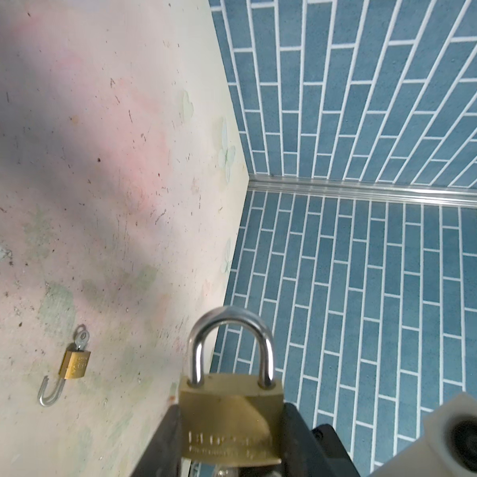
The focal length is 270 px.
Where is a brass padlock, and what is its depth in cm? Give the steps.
Position in the image: (232, 406)
Edges: (179, 386), (282, 386)
Span in pixels = 282 - 179 = 103 px
Physical span ≈ 3.5 cm
Distance from the camera = focal length × physical span / span in pixels = 270 × 3.5 / 103 = 9.2 cm
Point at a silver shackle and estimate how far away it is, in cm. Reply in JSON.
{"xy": [229, 315], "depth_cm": 9.1}
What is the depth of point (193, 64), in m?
0.361
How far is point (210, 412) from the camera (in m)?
0.087
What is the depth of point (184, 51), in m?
0.335
